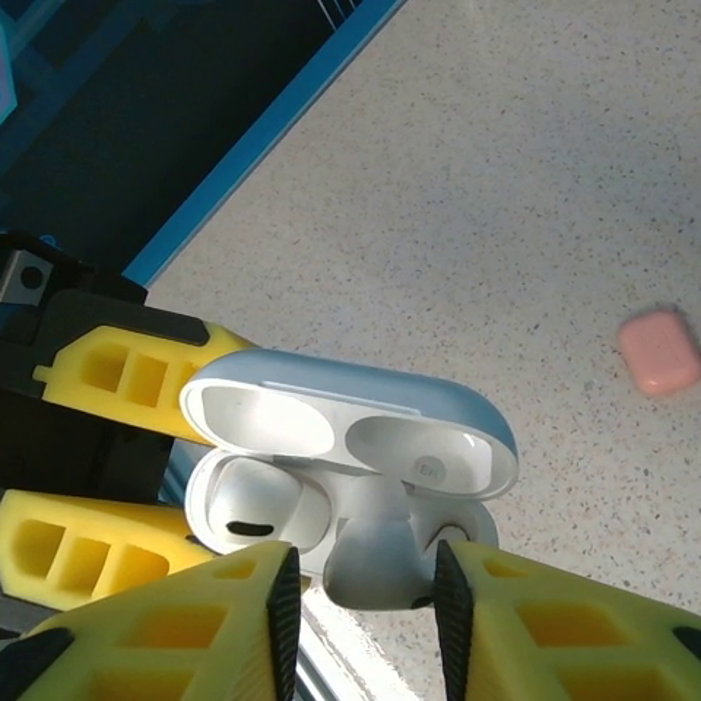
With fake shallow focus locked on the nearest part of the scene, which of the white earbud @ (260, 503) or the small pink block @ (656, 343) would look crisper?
the white earbud
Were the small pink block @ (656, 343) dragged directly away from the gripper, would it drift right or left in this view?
right
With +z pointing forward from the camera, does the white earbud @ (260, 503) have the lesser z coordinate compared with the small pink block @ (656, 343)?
yes
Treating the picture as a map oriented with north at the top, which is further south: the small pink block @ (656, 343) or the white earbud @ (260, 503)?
the white earbud
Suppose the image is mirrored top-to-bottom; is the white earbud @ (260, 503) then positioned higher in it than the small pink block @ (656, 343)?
yes
